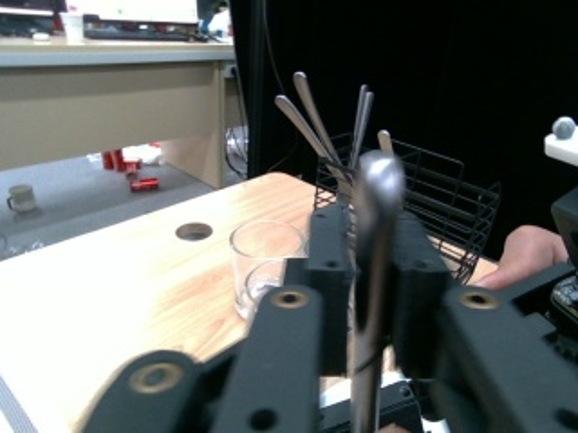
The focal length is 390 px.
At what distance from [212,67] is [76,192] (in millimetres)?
933

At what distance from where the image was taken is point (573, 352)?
0.117 m

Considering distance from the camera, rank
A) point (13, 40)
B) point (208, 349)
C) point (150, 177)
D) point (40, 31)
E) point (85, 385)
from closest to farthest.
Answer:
point (85, 385) < point (208, 349) < point (13, 40) < point (40, 31) < point (150, 177)

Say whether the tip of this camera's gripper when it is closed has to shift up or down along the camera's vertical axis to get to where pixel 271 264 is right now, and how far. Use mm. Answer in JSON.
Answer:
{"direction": "down", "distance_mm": 36}

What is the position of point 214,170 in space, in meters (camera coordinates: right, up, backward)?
(-0.407, 0.255, -2.210)

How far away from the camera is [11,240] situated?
1662 mm

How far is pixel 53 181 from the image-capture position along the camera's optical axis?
2166mm

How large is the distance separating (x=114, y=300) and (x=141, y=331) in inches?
2.36

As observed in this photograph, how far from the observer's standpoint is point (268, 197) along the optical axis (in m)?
0.664

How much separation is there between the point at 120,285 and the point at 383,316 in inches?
16.56

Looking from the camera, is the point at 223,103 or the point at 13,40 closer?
the point at 13,40

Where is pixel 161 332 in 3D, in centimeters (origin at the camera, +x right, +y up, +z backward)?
(-12.2, -11.3, -39.1)

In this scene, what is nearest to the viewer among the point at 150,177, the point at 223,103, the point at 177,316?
the point at 177,316

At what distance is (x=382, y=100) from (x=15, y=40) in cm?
129.2

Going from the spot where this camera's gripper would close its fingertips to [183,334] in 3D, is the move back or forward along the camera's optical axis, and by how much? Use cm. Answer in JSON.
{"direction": "forward", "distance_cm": 27.8}

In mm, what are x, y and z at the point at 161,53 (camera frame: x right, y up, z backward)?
(-529, 686, -1689)

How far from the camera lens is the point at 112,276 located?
0.463m

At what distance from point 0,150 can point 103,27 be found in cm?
79.1

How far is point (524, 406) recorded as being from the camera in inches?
1.80

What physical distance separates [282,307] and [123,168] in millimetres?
2488

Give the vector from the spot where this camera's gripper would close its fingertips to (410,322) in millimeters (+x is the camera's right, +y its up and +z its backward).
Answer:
(5, -14, 34)

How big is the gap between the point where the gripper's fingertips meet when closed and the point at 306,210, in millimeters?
521

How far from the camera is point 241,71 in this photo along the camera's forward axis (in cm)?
164.2

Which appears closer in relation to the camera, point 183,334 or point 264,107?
point 183,334

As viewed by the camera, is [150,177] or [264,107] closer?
[264,107]

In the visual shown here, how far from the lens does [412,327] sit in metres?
0.078

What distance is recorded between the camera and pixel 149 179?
2.190 metres
